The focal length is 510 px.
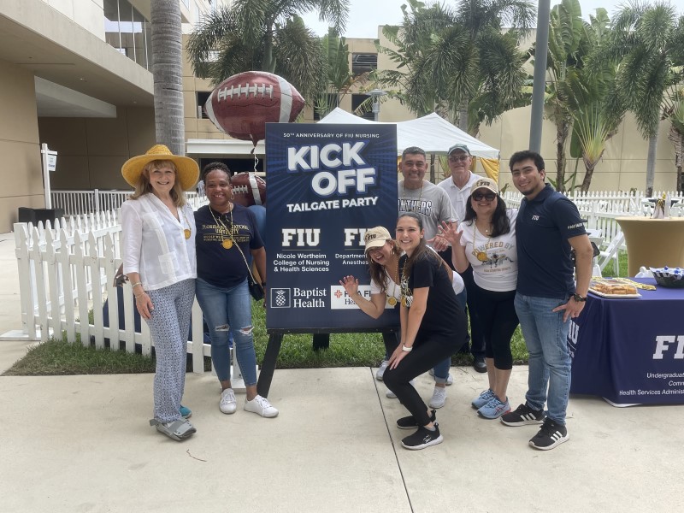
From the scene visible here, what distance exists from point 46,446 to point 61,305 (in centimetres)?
244

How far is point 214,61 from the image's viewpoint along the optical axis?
1808 cm

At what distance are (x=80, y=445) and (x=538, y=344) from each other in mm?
3070

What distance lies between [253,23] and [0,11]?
21.2 feet

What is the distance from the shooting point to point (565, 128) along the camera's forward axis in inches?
900

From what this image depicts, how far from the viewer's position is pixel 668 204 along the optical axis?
6570 mm

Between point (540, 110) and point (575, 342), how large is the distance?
3.66 m

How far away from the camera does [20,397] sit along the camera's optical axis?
12.9 ft

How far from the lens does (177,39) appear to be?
20.8 feet

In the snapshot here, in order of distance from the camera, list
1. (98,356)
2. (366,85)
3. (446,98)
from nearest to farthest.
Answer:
(98,356) < (446,98) < (366,85)

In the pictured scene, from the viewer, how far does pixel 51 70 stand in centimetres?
1686

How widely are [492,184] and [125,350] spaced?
369 centimetres

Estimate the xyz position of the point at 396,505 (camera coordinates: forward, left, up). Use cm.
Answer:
(266, -29, -131)

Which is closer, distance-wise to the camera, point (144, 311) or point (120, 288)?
point (144, 311)

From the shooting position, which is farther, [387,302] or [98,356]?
[98,356]

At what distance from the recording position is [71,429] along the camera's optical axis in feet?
11.3

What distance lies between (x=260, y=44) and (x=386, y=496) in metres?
16.3

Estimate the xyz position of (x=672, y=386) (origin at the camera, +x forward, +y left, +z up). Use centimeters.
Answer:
(382, -250, -99)

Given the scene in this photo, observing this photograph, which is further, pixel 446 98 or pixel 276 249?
pixel 446 98

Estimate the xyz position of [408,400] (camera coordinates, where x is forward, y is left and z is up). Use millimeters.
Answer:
(3256, -427, -928)

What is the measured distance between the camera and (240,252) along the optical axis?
357 centimetres

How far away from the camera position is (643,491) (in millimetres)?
2779

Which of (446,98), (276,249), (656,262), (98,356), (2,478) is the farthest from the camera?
(446,98)
